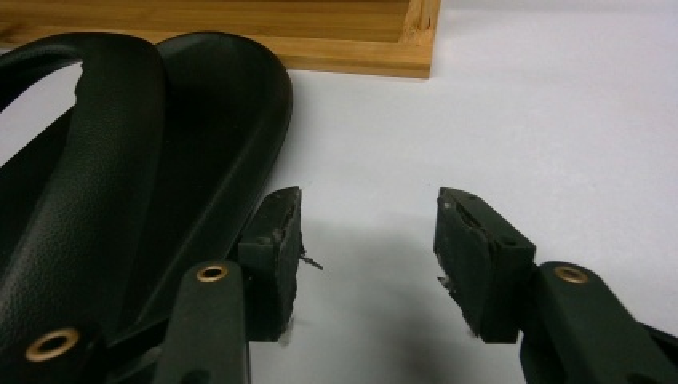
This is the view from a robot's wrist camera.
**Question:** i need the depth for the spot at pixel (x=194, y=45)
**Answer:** 0.198 m

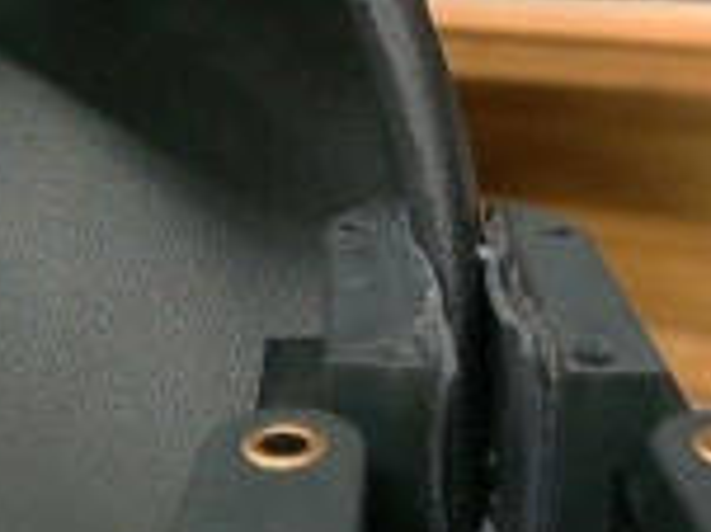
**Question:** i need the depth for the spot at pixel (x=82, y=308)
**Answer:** 0.148 m

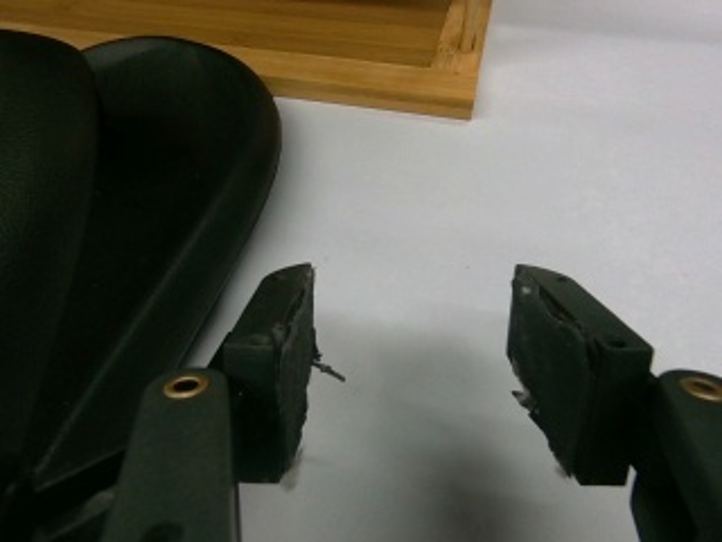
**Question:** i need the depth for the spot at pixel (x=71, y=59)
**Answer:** 0.137 m

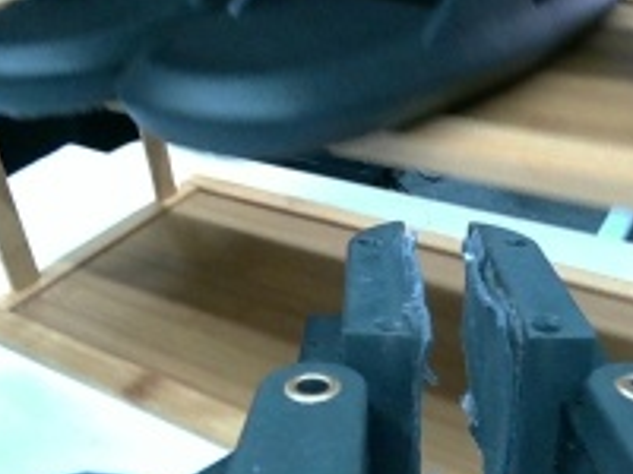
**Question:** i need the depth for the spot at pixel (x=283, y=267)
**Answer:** 0.484 m

